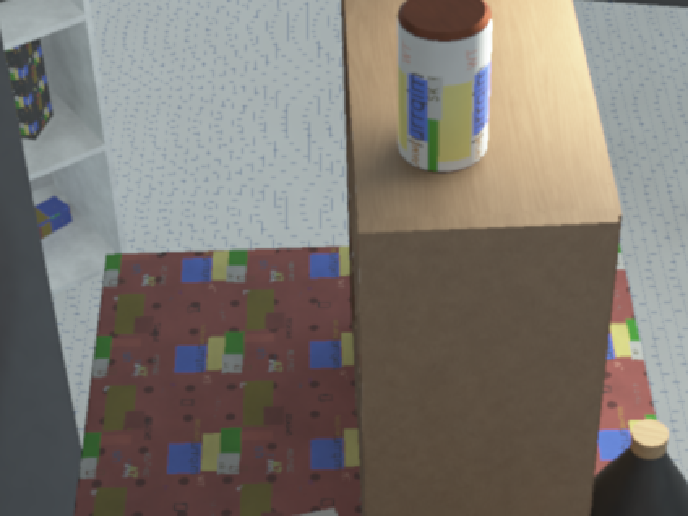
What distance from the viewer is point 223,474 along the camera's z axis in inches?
71.35

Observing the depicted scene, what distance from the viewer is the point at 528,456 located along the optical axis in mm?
1382

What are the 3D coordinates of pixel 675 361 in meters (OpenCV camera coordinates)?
(0.546, 0.170, 2.846)

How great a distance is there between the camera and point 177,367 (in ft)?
6.356

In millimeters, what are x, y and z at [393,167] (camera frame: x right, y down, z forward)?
(37, -66, 1281)

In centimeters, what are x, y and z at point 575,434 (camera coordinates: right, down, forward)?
(18.3, 14.0, 136.7)

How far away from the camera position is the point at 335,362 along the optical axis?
1.937m

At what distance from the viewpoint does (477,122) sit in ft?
4.107

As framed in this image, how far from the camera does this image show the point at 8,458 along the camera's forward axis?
1841mm

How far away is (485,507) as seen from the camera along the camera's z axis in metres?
1.421

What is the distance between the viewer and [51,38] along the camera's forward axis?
2.915 metres

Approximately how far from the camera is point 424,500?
1413mm
